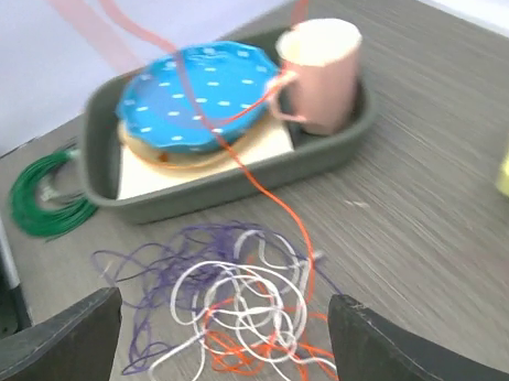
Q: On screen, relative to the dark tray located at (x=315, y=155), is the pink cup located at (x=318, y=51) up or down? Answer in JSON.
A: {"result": "up"}
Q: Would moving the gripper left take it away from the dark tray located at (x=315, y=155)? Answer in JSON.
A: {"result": true}
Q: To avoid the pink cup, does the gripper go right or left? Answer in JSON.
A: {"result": "left"}
